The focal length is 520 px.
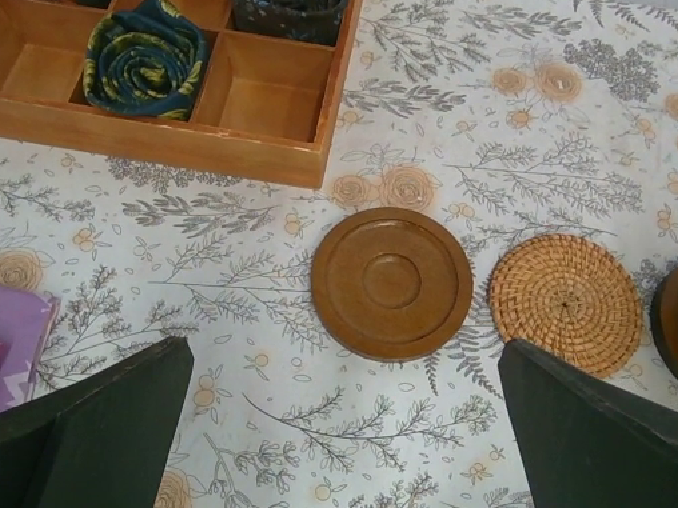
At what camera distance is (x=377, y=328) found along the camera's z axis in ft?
1.10

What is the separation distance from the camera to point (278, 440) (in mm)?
311

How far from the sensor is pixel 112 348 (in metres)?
0.33

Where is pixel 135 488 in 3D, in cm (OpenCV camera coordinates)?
(-4.5, 5.2, 11.4)

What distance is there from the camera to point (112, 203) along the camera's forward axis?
14.81 inches

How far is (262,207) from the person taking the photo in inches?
14.89

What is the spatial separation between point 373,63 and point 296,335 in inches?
9.42

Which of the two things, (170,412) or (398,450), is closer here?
(170,412)

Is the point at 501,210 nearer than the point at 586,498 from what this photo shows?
No

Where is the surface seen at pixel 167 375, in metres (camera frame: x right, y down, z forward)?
(-0.044, 0.032, 0.134)

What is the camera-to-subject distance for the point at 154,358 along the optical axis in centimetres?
12.6

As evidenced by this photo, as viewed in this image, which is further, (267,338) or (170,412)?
(267,338)

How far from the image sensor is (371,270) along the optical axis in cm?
35.3

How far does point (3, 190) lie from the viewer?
37.8 cm

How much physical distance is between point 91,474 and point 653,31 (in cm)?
55.0

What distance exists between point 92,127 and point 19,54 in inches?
4.92

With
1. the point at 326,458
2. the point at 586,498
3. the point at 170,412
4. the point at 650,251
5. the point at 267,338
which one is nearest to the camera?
the point at 586,498

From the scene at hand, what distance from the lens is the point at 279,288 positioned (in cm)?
35.3

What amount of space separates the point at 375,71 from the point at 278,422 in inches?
11.32

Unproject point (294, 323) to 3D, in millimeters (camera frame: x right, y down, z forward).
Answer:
(-29, 46, 343)

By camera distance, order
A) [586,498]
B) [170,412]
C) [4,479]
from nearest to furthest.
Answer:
[4,479] < [586,498] < [170,412]

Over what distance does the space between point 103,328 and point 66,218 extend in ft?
0.29

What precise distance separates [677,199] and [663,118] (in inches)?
3.06
